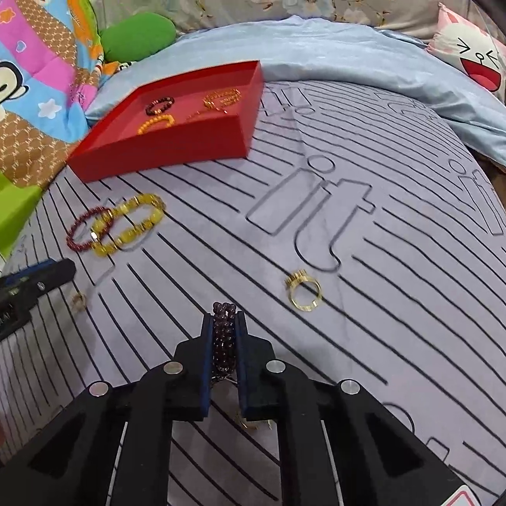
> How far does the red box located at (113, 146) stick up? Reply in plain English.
Its top is 4.9 cm up.
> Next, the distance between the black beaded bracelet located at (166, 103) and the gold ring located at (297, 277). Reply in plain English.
It comes to 40.1 cm.
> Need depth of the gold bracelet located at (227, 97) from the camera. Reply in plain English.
Estimated at 31.6 cm.
